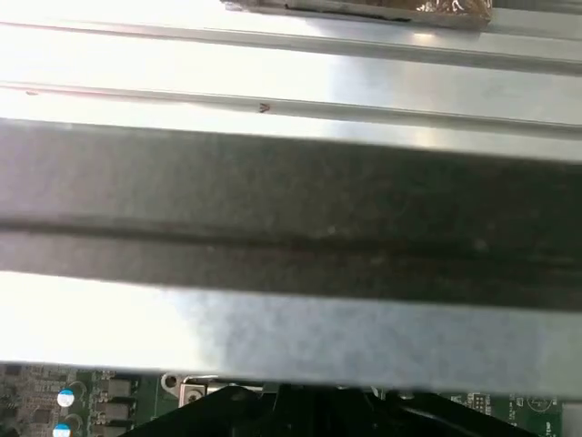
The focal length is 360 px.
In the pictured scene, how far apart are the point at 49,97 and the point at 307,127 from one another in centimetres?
15.1

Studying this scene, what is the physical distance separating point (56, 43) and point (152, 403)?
0.205m

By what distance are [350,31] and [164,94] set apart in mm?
116

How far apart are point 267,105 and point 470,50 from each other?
0.125m

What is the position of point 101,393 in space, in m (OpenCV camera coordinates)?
(-0.088, 0.080, 0.168)

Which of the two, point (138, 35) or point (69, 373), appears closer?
point (69, 373)

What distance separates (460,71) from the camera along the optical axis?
0.695 feet

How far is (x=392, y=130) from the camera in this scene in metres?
0.213

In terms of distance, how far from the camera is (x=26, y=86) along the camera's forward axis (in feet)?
0.672

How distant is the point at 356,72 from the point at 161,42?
0.116 meters

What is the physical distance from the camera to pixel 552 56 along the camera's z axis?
21.4 cm

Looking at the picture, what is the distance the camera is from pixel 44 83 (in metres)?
0.205

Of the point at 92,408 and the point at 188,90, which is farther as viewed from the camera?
the point at 188,90

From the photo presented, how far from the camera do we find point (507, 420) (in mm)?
173

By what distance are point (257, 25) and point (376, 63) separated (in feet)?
0.242

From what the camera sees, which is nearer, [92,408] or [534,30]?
[92,408]

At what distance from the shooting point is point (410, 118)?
8.38 inches

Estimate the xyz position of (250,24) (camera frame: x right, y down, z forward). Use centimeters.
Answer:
(-2.3, -11.7, 21.1)

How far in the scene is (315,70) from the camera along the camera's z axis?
21.1 centimetres

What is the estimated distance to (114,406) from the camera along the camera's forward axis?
16.2cm

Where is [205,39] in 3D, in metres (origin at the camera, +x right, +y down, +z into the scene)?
(-0.049, -0.107, 0.210)
